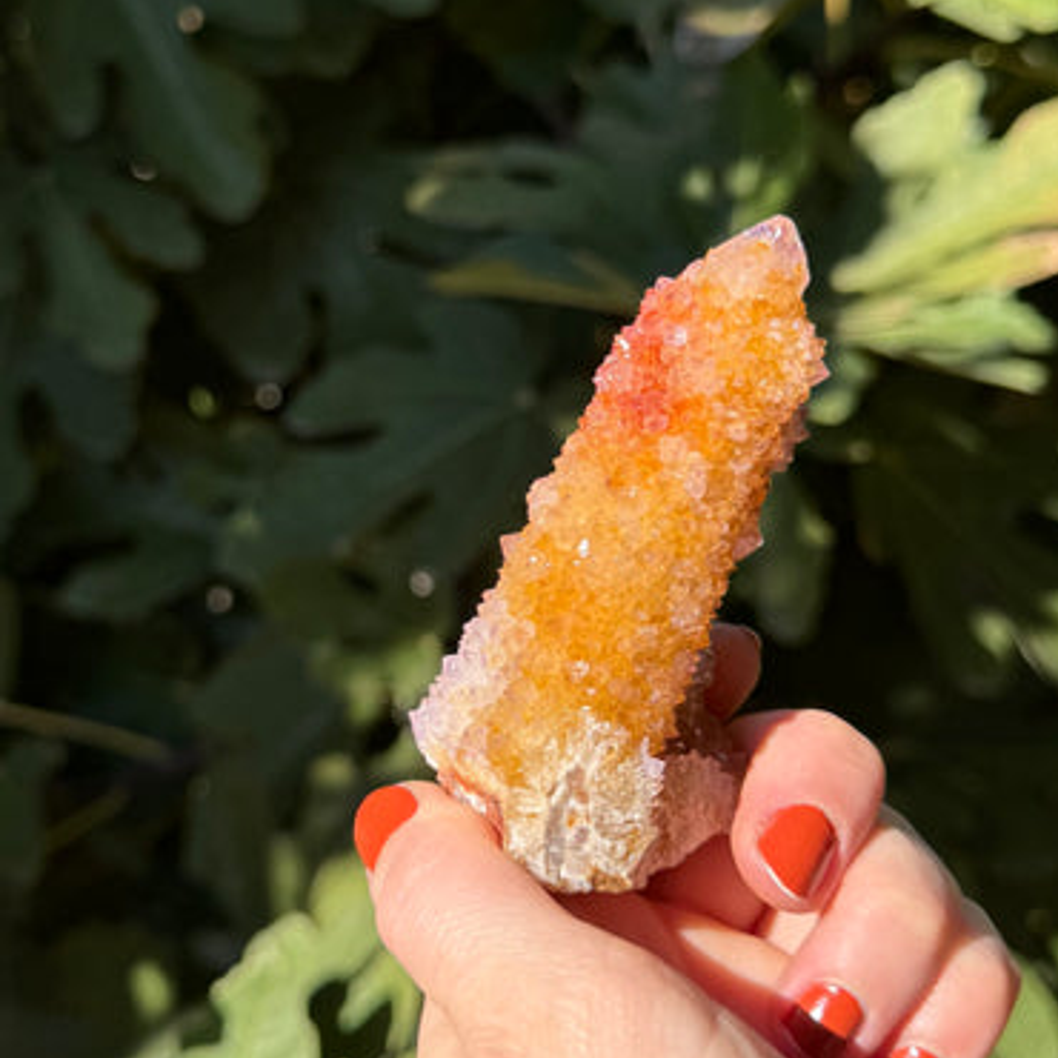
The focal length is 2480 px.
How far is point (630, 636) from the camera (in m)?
0.301
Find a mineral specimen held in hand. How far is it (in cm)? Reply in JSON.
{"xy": [630, 584], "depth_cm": 30.0}
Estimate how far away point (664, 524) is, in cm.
29.9
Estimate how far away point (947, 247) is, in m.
0.431
